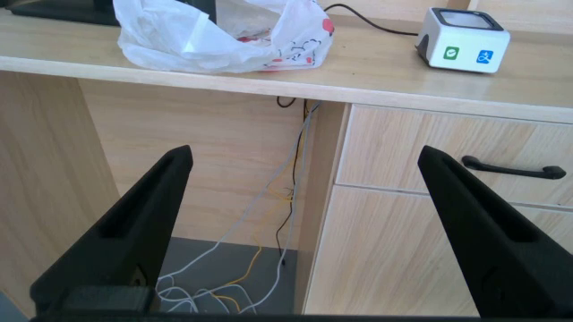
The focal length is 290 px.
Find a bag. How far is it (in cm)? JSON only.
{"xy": [224, 36], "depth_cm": 25.6}
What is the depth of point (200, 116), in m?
0.89
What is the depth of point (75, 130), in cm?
87.5
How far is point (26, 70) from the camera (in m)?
0.35
